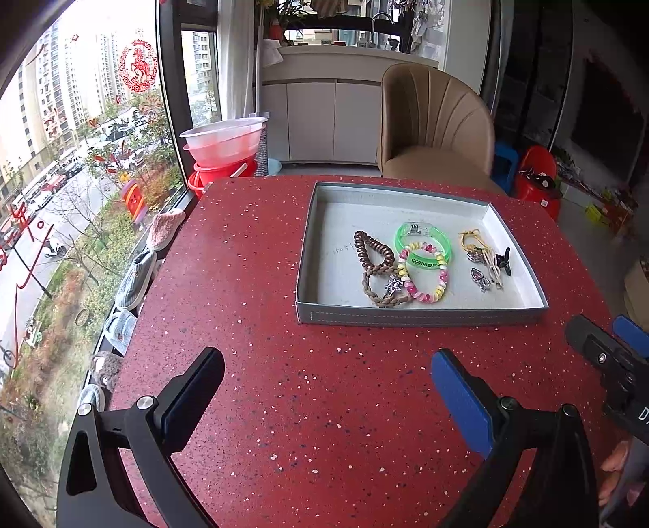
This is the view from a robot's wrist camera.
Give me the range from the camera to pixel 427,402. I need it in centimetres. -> Its depth is about 18.6 cm.
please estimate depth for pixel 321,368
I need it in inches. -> Maybe 8.2 in.
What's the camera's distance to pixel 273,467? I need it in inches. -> Approximately 5.9 in.
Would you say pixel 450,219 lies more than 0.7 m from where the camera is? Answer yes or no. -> No.
